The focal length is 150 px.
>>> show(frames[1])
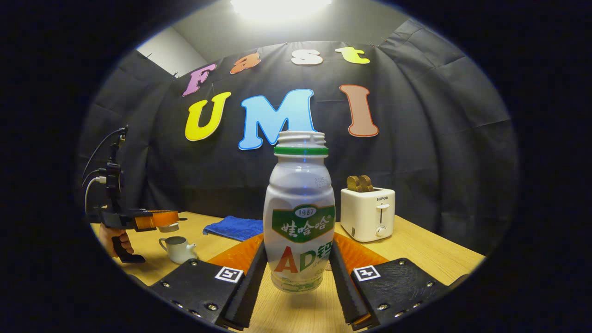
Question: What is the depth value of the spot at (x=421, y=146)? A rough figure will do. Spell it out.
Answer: Fifty-one centimetres.

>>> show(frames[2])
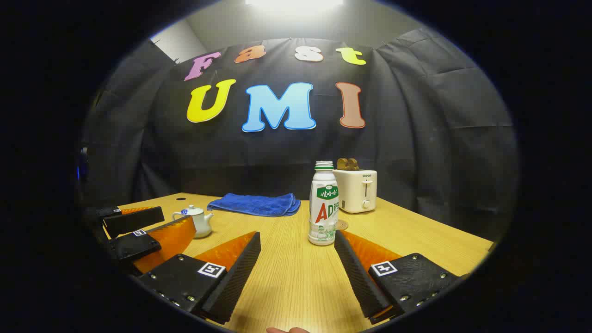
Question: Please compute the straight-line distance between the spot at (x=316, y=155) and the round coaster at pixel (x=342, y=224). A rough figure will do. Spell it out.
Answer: Forty centimetres.

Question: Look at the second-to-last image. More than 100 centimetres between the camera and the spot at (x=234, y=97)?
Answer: No.

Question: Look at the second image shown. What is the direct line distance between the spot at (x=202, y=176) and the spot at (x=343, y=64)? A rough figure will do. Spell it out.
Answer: One hundred seventeen centimetres.

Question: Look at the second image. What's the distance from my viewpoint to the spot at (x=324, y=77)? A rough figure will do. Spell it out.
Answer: Sixty-nine centimetres.

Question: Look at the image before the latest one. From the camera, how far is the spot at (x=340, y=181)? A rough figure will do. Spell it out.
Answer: Fifty-nine centimetres.

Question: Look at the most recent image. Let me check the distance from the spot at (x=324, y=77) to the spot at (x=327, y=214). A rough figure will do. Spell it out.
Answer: Eighty-three centimetres.

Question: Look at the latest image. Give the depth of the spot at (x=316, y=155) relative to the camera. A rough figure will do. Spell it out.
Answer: Sixty-nine centimetres.

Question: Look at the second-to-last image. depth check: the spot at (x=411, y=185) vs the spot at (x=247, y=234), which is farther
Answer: The spot at (x=411, y=185).

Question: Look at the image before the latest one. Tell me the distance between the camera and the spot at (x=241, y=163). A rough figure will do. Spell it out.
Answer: Sixty-two centimetres.

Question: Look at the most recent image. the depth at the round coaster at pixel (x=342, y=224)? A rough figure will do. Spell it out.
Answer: Thirty-eight centimetres.

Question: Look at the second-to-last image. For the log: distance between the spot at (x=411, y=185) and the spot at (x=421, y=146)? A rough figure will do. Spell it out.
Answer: Twenty-two centimetres.

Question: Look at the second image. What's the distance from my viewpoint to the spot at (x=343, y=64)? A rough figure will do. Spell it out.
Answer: Seventy centimetres.

